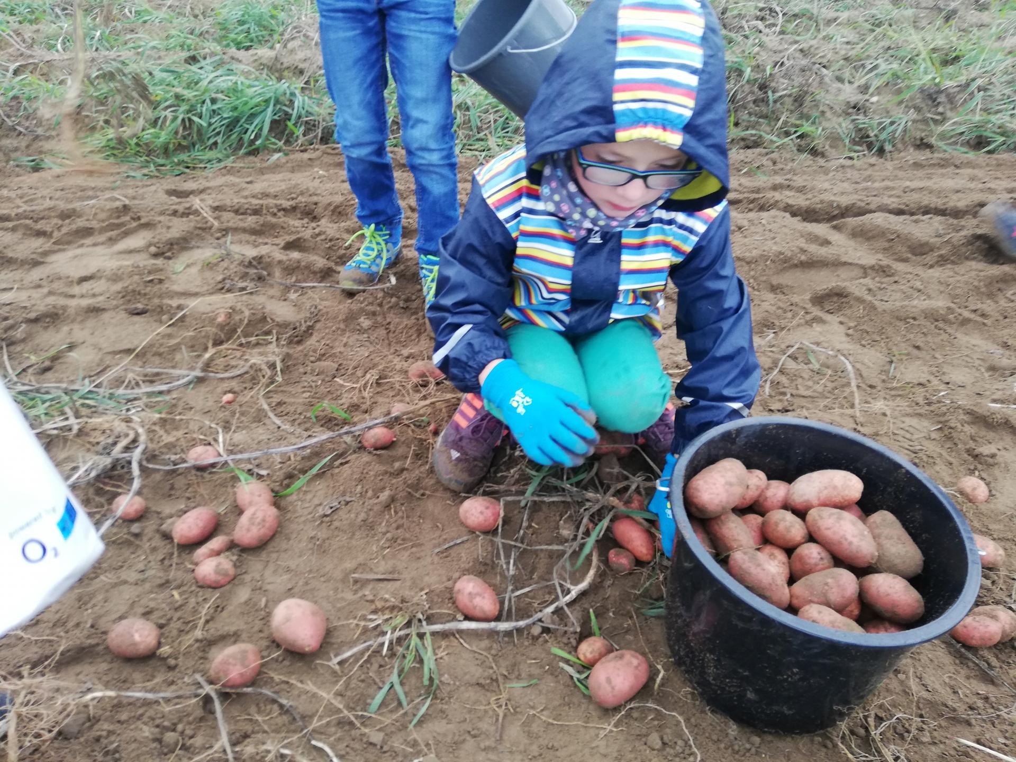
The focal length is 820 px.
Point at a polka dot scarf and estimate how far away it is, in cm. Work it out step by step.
Position in the image: (579, 202)
Endpoints: (542, 182), (634, 224)
Size in the image = √((634 − 542)² + (224 − 182)²) = 101 px
Actual size ≈ 10.2 cm
Depth = focal length × actual size / size in the image = 820 × 10.2 / 101 = 82.8 cm
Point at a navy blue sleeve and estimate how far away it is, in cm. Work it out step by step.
Position in the image: (713, 336)
Endpoints: (713, 426), (727, 206)
Size in the image = √((727 − 713)² + (426 − 206)²) = 220 px
Actual size ≈ 24.6 cm
Depth = focal length × actual size / size in the image = 820 × 24.6 / 220 = 91.7 cm
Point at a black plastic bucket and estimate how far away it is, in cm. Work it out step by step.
Position in the image: (776, 640)
Endpoints: (715, 704), (901, 457)
Size in the image = √((901 − 715)² + (704 − 457)²) = 309 px
Actual size ≈ 28.3 cm
Depth = focal length × actual size / size in the image = 820 × 28.3 / 309 = 75.1 cm
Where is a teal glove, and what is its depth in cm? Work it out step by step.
Position in the image: (540, 416)
Endpoints: (490, 372), (586, 455)
Size in the image = √((586 − 490)² + (455 − 372)²) = 127 px
Actual size ≈ 13.1 cm
Depth = focal length × actual size / size in the image = 820 × 13.1 / 127 = 84.6 cm
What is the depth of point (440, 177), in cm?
128.2
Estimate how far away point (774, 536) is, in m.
0.808
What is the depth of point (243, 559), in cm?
92.0
